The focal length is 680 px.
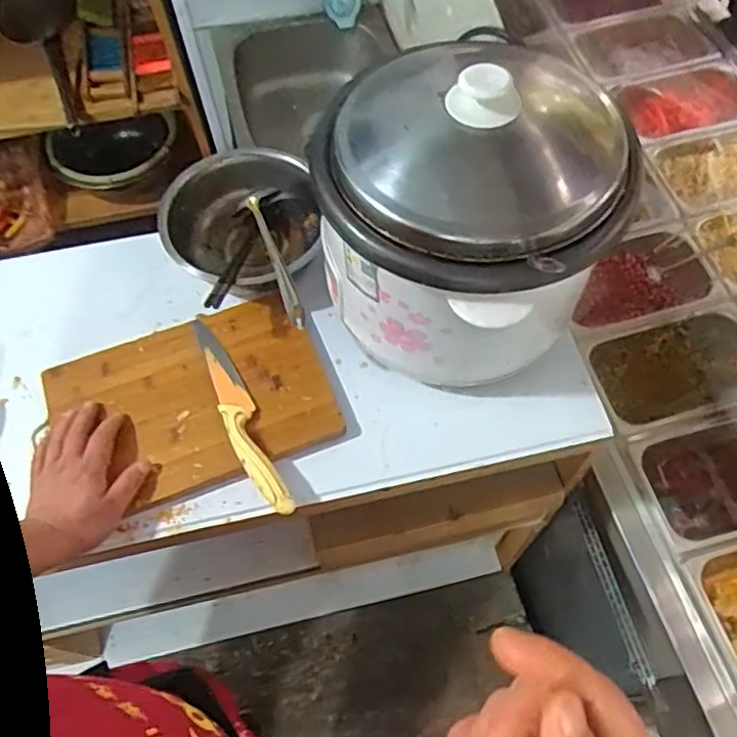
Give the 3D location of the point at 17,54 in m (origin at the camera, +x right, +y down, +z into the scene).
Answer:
(-0.725, -0.649, 1.398)

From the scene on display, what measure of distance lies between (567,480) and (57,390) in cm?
61.1

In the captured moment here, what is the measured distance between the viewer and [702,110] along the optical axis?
1.321 meters

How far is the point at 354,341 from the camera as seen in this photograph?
2.645 feet

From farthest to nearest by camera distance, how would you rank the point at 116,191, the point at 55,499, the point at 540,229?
1. the point at 116,191
2. the point at 55,499
3. the point at 540,229

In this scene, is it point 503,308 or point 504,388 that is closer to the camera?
point 503,308

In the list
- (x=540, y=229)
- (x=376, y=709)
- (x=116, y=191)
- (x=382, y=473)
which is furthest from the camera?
(x=116, y=191)

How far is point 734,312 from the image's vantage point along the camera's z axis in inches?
40.26

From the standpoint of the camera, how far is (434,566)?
1.262 m

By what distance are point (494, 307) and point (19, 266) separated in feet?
1.932

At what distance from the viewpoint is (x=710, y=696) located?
81.7cm

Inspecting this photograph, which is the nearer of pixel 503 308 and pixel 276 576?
pixel 503 308

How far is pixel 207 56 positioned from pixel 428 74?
81.3 cm

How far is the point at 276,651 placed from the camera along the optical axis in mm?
1388

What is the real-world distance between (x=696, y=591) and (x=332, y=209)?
0.667 metres

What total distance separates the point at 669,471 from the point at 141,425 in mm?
738

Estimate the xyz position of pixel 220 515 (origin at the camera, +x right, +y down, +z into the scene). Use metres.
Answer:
(-0.154, 0.153, 0.706)

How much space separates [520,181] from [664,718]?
30.47 inches

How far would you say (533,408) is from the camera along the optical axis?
2.477 ft

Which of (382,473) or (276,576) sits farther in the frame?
(276,576)

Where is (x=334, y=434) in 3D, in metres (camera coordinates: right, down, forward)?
(-0.037, 0.071, 0.729)

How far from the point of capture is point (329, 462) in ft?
2.402

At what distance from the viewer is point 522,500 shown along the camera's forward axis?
0.864 metres
